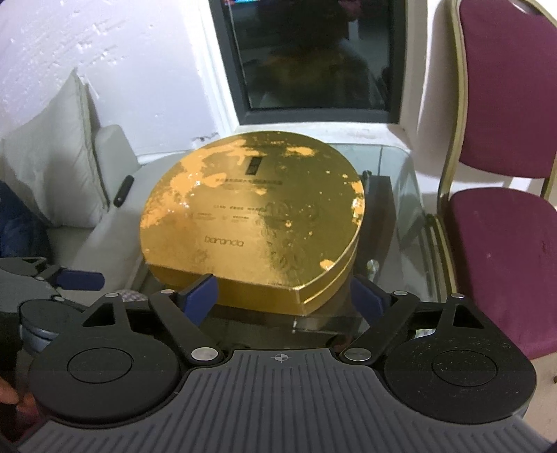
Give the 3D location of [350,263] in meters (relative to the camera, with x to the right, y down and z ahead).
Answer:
(0.092, 0.059, 0.360)

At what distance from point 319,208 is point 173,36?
524 millimetres

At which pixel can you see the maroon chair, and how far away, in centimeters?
[501,216], 40.9 centimeters

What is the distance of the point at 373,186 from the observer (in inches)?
21.53

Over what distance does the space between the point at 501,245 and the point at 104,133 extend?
3.467ft

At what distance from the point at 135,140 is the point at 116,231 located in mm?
378

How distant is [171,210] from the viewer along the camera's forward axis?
1.274ft

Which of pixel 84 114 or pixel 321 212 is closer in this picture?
pixel 321 212

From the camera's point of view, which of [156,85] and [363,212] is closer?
[363,212]

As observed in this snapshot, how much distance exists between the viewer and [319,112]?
0.682m

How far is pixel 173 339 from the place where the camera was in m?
0.063

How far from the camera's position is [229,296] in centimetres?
34.3

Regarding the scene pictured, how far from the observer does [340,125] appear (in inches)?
27.03

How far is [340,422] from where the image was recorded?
1.46 inches

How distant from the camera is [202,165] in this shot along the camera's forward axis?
0.450 metres

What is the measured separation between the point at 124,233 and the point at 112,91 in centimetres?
44.9

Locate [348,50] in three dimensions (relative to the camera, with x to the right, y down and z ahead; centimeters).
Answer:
(16.1, -43.5, 54.0)

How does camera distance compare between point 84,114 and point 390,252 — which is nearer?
point 390,252
